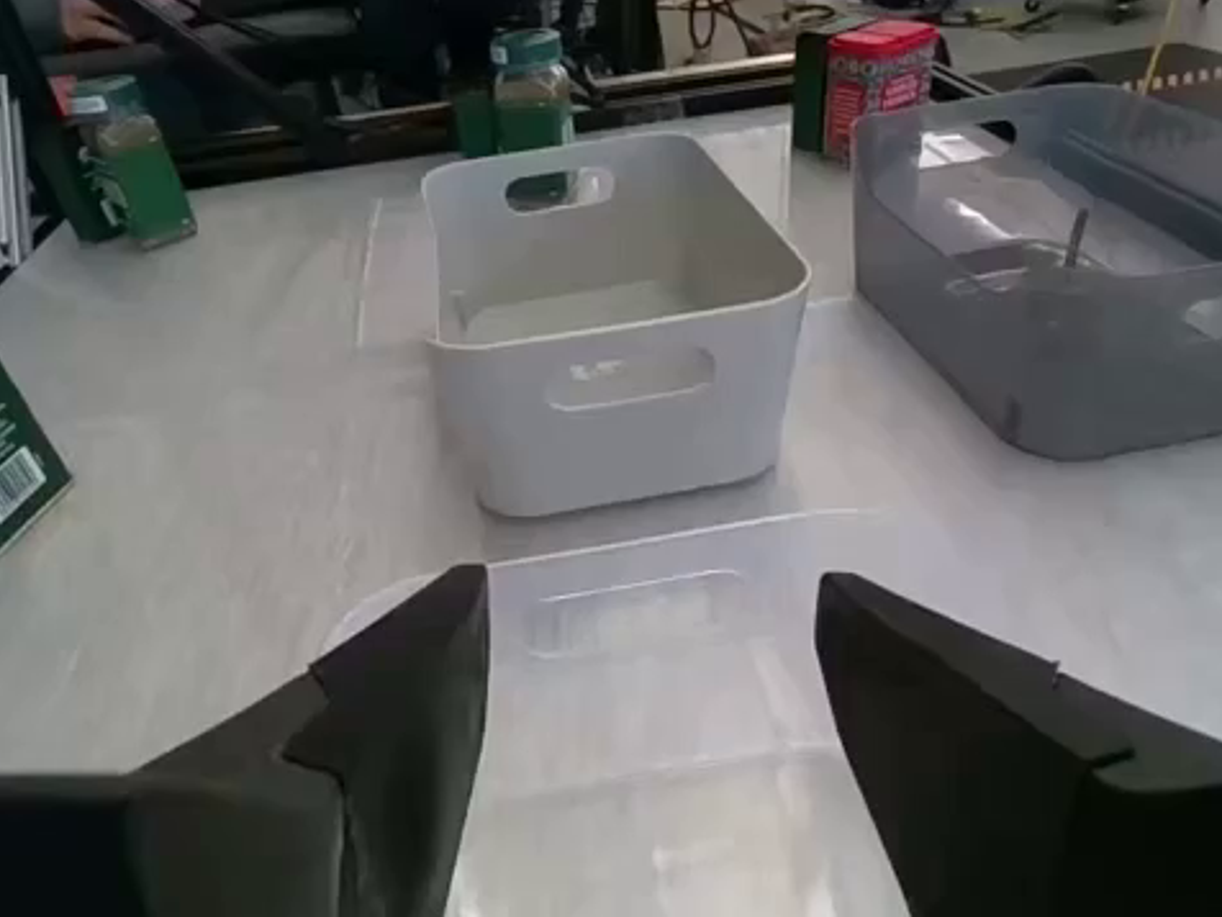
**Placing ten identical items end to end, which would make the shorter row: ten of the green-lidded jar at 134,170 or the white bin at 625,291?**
The green-lidded jar

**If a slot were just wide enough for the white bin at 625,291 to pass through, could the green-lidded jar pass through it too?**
Yes

